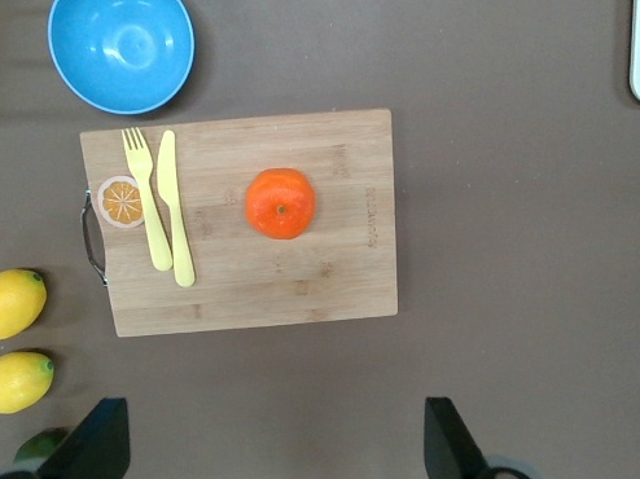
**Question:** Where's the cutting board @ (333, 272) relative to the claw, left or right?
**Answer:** right

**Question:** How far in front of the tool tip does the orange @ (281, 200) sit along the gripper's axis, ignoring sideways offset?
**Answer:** 334 millimeters

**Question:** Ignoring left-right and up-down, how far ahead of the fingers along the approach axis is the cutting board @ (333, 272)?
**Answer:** 410 millimeters

